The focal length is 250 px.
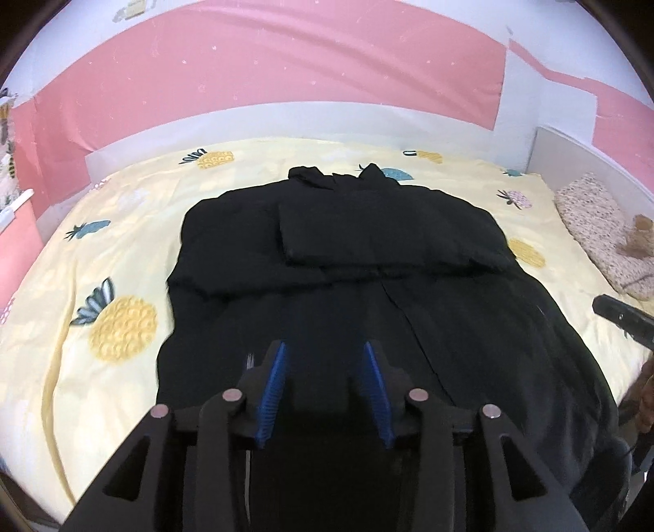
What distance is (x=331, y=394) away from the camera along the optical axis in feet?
0.62

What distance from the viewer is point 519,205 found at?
2.079 ft

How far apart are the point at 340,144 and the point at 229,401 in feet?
2.78

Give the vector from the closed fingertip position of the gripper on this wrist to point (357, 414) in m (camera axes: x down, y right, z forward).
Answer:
(0.068, 0.026, 0.045)

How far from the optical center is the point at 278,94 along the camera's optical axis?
25.21 inches

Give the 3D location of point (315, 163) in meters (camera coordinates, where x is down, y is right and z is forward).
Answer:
(-0.319, -0.020, 0.636)

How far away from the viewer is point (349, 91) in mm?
661

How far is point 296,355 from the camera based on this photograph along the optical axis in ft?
0.70

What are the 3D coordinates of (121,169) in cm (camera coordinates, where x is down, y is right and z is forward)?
(-42.0, -75.9, 65.2)

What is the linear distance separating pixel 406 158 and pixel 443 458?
864 millimetres

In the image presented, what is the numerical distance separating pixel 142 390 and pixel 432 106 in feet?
3.57

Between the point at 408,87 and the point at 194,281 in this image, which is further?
the point at 408,87

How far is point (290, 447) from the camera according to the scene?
15.4cm

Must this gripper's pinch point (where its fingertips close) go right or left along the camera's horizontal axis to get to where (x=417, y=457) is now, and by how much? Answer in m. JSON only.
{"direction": "right", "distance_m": 0.025}

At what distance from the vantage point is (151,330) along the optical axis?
0.24 meters

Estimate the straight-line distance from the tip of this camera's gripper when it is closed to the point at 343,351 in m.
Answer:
0.09

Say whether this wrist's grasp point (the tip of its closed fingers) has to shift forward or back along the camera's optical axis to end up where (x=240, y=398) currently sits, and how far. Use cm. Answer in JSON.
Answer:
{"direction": "back", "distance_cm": 5.8}

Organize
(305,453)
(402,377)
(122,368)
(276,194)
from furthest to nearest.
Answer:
1. (276,194)
2. (122,368)
3. (305,453)
4. (402,377)

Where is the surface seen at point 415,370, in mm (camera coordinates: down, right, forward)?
(79, 82, 204)

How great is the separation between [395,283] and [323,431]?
179 mm

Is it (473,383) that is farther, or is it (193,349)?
(193,349)

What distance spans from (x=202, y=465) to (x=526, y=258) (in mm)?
604

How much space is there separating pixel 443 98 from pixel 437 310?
2.959 feet

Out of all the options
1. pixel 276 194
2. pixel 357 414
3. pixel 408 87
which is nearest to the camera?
pixel 357 414

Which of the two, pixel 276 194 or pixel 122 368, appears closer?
pixel 122 368

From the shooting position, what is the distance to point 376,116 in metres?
0.73

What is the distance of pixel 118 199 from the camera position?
49.5cm
